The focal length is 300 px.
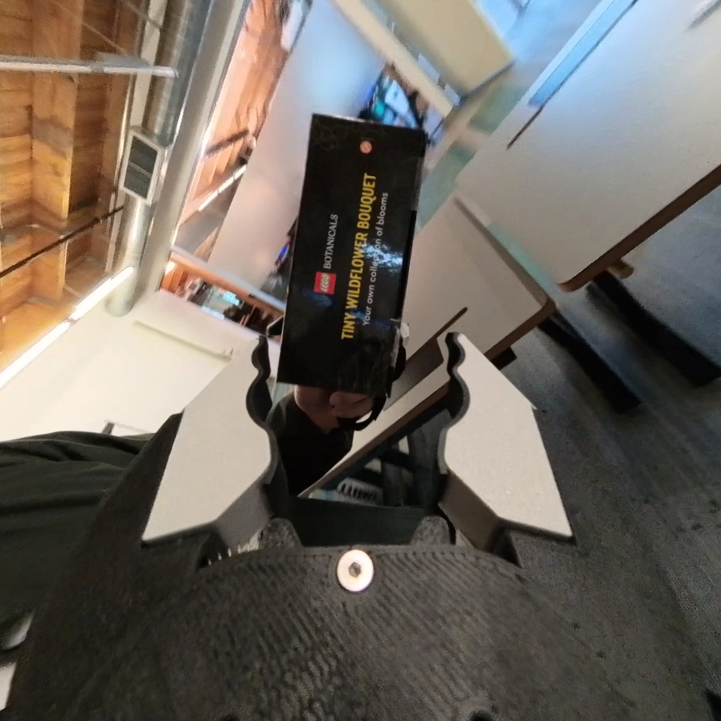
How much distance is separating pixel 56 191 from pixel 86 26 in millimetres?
1550

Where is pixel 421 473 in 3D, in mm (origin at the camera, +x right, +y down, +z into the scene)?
(336, 620, 1656)

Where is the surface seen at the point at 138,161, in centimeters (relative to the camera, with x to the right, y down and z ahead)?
(-237.5, -212.3, 323.0)

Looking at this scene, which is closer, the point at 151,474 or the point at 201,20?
the point at 151,474

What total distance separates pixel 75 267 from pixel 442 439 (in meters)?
6.521

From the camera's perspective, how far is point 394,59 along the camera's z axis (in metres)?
3.226

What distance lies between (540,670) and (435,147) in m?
4.569

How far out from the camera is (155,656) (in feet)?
0.136

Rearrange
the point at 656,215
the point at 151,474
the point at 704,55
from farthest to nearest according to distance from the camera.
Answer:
the point at 704,55
the point at 656,215
the point at 151,474

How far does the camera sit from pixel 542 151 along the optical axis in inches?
29.46

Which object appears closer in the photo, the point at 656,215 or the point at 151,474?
the point at 151,474

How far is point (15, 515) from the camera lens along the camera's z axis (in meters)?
0.260

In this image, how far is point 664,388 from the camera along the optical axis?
3.137 ft

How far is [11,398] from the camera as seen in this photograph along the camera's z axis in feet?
10.985

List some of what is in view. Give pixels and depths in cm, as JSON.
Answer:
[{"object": "metal duct", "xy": [148, 128], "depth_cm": 314.4}, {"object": "dark sleeve", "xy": [58, 487], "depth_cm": 29.2}]

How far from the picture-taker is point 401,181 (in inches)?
5.69

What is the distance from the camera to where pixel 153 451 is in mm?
77

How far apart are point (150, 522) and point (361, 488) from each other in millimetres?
1747
